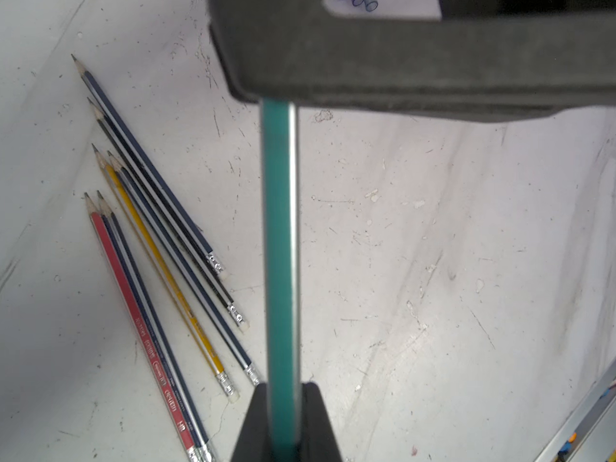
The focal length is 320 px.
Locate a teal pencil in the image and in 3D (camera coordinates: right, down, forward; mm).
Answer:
[279, 245], at (-6, 2, 60)

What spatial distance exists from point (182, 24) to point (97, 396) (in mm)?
254

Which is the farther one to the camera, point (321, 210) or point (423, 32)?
point (321, 210)

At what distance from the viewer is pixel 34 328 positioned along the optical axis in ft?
0.645

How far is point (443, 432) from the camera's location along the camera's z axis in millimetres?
238

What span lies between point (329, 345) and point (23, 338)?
0.196 meters

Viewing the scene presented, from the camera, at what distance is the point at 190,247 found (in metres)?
0.217

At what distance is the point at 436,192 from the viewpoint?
265mm

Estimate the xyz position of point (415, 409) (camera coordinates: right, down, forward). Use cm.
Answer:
(7.4, 11.7, 23.7)

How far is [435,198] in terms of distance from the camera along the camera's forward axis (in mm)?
264

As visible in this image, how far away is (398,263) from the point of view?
25.0 cm

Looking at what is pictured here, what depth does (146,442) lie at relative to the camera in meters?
0.201

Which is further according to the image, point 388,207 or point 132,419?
point 388,207

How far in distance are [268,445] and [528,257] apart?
0.898ft

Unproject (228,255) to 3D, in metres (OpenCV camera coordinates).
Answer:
(-0.056, 0.016, 0.226)

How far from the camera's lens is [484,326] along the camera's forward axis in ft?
0.841

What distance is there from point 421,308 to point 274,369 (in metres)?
0.206

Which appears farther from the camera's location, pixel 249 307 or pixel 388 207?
pixel 388 207
